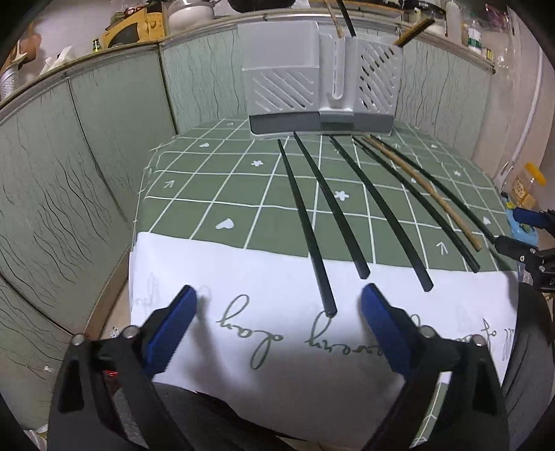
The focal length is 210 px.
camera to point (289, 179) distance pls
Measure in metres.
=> 0.214 metres.
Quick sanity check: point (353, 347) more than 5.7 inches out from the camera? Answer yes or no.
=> No.
